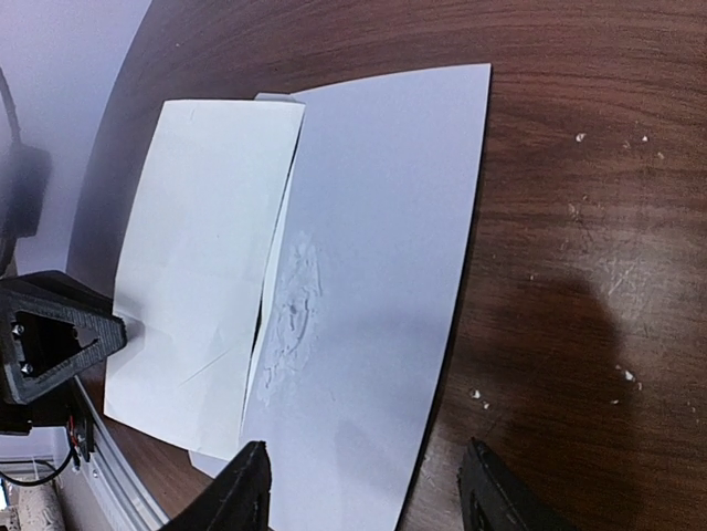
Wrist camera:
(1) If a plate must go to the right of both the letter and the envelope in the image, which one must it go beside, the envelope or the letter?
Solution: The envelope
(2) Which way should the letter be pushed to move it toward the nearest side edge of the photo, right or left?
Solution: Left
